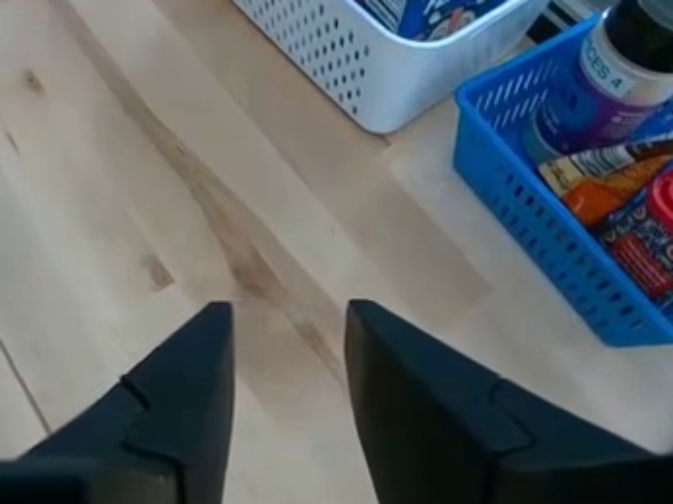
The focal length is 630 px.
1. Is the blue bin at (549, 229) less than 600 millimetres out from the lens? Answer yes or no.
Yes
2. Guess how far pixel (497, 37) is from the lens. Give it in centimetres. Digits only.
33.3
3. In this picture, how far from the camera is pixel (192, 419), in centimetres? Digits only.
6.6
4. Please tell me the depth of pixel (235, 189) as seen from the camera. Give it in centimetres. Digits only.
33.7
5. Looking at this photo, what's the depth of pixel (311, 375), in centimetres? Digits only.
30.3
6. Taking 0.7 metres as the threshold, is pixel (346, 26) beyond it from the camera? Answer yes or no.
No
